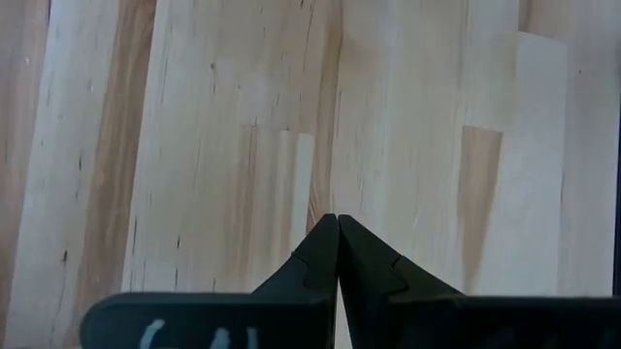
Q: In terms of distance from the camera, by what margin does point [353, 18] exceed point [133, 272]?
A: Roughly 3.1 cm.
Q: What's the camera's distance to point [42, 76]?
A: Roughly 14.3 cm.
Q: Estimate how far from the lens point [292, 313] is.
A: Roughly 3.5 cm.
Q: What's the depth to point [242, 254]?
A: Roughly 16.1 cm.
